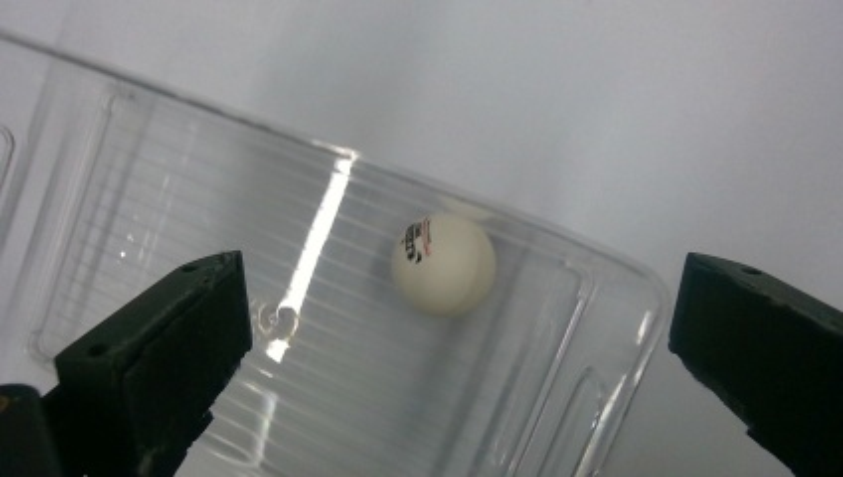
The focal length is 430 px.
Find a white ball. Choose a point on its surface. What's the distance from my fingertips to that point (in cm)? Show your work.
Where the fingertips would meet: at (458, 267), depth ≈ 11.4 cm
White ball: at (442, 265), depth ≈ 15.4 cm
Ahead = object depth − fingertip depth = 15.4 − 11.4 = 4.0 cm
Right of the fingertips ≈ -0.2 cm
Down from the fingertips ≈ 0.2 cm
Distance = √(ahead² + right² + down²) = √(4.0² + (-0.2)² + 0.2²) = 4.0 cm
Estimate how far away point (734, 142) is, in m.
0.18
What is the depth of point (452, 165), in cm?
20.1
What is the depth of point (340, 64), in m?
0.21
